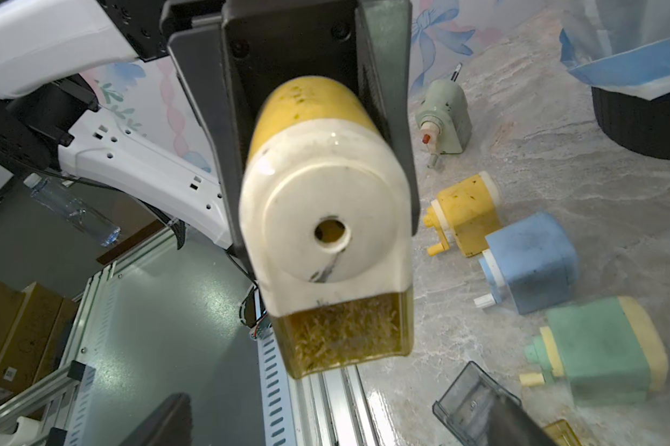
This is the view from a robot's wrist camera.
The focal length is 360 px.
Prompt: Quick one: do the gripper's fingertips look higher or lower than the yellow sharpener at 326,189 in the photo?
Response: lower

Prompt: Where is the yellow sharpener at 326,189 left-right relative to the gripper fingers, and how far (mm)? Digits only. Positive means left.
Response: 5

